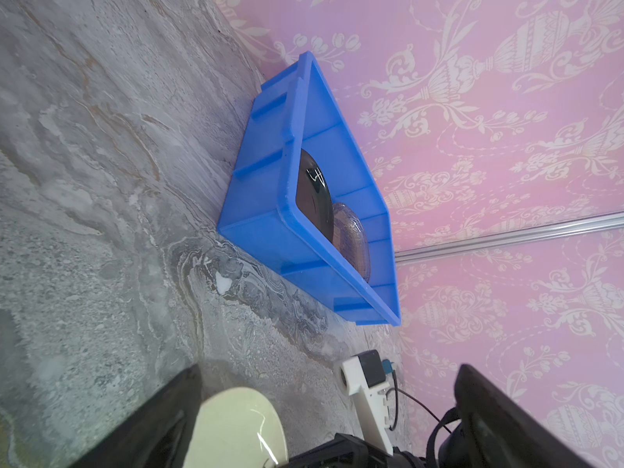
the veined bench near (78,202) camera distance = 0.175 m
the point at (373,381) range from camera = 0.274 m
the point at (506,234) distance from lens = 0.821 m
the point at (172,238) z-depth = 0.226 m
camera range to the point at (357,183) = 0.508 m
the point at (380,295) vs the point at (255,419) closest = the point at (255,419)
